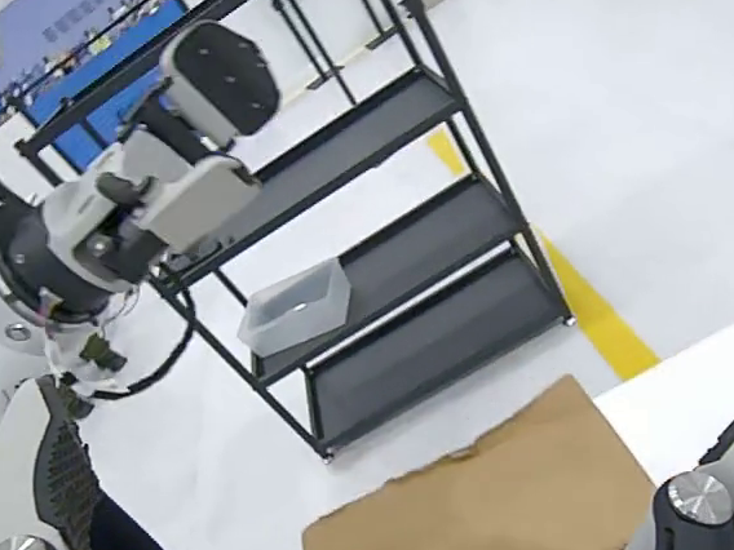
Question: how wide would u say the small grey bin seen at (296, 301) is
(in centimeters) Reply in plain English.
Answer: From the image, the width of the small grey bin seen at (296, 301) is estimated at 30 cm.

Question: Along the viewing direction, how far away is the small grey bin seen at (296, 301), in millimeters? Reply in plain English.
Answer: The z-distance from the camera to the small grey bin seen at (296, 301) is 1649 mm.

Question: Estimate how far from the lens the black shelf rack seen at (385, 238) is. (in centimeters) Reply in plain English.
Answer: The distance from the camera to the black shelf rack seen at (385, 238) is 170 cm.

